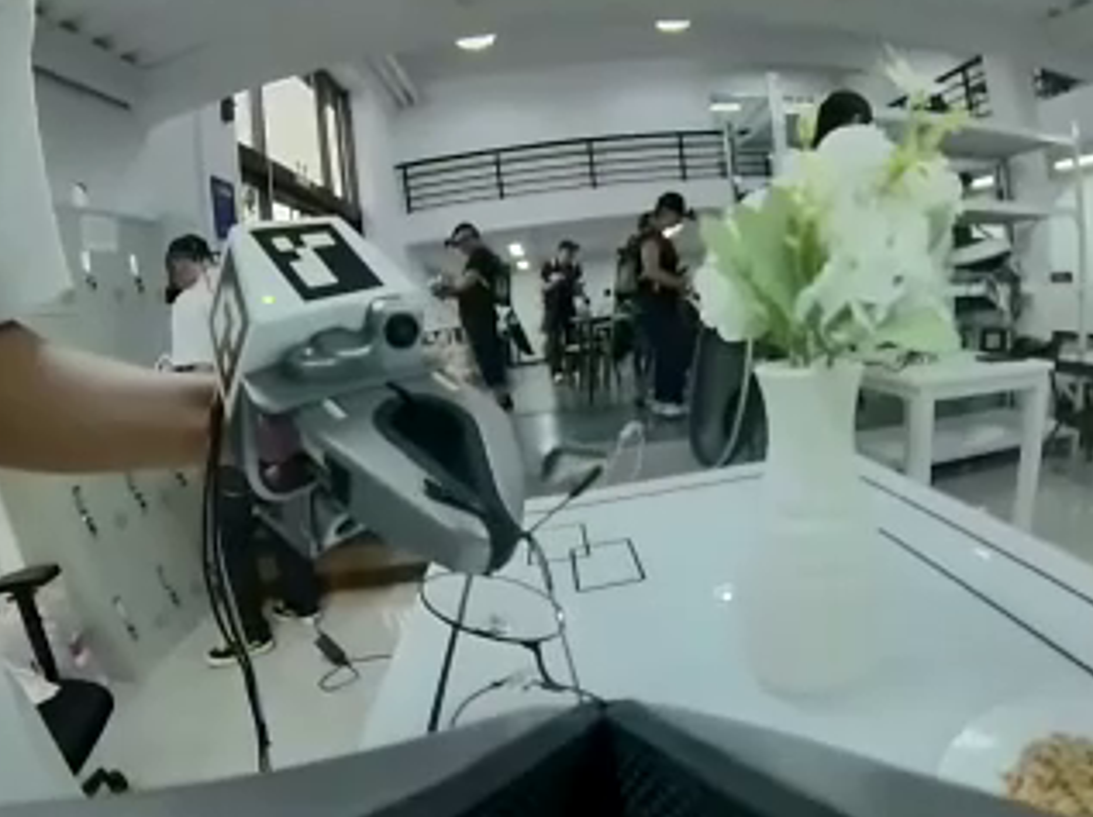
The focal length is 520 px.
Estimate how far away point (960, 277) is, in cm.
233.6
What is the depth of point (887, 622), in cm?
37.2
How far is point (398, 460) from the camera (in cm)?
20.1
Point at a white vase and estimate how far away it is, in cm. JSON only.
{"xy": [808, 622], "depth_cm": 28.6}
